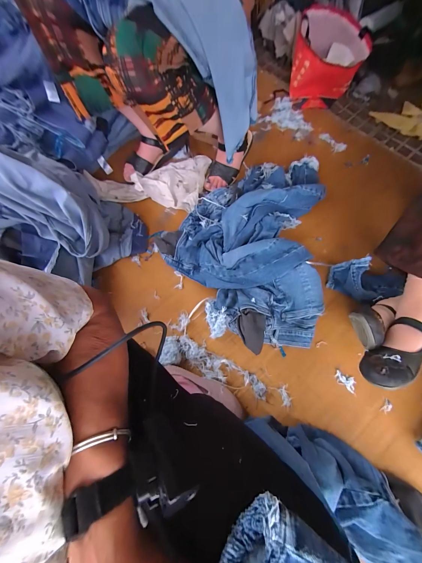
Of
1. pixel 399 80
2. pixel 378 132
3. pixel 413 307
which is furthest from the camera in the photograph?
pixel 399 80

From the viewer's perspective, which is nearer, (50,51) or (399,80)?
(50,51)

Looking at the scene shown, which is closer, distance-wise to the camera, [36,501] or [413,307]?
[36,501]

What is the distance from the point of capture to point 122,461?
181mm

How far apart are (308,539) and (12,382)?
0.25 meters

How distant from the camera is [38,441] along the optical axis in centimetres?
15.4

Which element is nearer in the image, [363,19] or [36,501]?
[36,501]

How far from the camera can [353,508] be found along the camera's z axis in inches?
14.99

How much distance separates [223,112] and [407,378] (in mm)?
720

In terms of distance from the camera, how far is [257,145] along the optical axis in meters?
0.91

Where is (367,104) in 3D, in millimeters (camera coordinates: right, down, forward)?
(686, -774, 951)

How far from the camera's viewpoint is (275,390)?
1.805 ft

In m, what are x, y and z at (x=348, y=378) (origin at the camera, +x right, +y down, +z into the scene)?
(0.346, 0.243, 0.549)

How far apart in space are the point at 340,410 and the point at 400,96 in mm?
1374

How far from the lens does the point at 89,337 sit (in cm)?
23.1

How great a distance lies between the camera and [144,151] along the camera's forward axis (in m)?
0.86

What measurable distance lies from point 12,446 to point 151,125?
58.5 cm

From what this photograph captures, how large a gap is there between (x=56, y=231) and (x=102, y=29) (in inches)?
18.29

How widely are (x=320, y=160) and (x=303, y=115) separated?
25.2 cm

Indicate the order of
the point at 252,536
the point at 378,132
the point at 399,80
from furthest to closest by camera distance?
the point at 399,80 > the point at 378,132 > the point at 252,536

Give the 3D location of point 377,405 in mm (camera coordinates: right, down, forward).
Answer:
(410, 303, 534)

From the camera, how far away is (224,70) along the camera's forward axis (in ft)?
1.67

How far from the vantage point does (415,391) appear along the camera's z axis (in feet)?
1.79
